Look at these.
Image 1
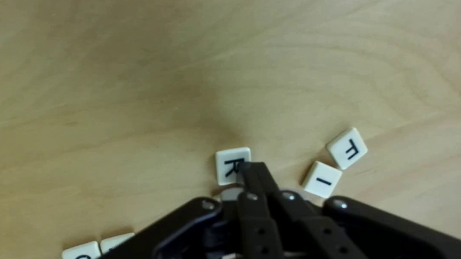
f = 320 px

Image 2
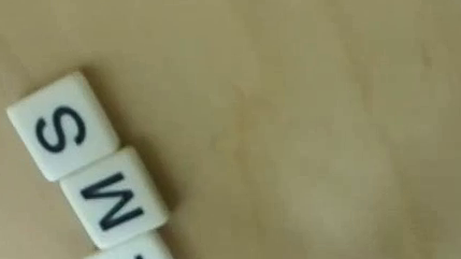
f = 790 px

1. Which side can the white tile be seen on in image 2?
left
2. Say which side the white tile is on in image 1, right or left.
right
